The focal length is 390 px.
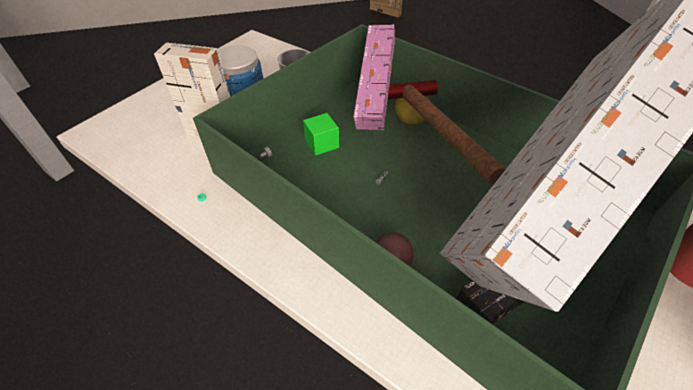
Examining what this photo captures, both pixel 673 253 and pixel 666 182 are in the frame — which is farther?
pixel 666 182

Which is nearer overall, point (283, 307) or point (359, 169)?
point (283, 307)

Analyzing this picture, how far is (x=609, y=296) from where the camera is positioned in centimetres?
51.8

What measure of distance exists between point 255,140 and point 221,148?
0.444ft

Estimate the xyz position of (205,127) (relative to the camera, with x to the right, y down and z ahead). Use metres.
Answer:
(-0.209, -0.101, 0.568)

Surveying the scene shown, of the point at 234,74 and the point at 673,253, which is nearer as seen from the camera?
the point at 673,253

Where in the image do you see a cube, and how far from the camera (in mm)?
(321, 134), 666 mm

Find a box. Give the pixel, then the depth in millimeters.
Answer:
(606, 143), 271 millimeters

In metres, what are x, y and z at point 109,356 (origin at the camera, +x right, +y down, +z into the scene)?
(-0.798, 0.539, 1.308)

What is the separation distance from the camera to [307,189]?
64.3cm

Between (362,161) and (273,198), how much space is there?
0.20 meters

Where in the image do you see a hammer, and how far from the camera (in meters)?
(447,127), 0.548 meters

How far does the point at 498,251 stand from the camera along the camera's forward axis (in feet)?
0.87

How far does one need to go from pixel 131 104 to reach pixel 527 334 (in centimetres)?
82.7

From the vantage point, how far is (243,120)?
65.7 cm

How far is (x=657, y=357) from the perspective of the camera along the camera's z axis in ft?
1.54

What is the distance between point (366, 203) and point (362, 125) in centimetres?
12.6

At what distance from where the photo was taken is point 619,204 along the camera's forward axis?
0.869 feet

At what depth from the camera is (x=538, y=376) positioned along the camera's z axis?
1.187ft

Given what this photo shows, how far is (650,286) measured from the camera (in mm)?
416
